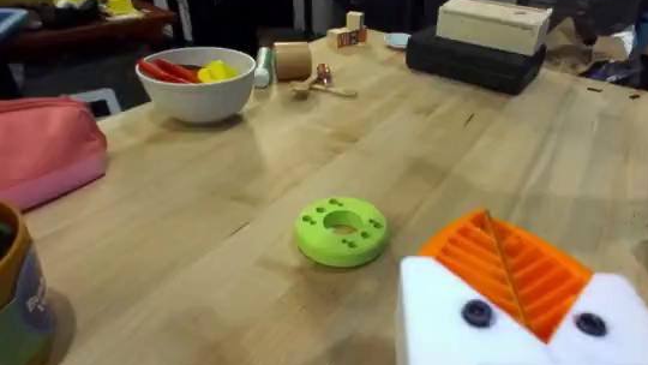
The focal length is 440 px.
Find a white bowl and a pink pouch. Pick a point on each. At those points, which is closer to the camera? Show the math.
White bowl: at (201, 102), depth: about 55.8 cm
Pink pouch: at (52, 137), depth: about 44.5 cm
Comparison: 44.5 < 55.8
Closer: pink pouch
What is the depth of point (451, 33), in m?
0.819
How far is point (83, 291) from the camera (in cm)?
36.0
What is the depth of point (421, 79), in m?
0.815
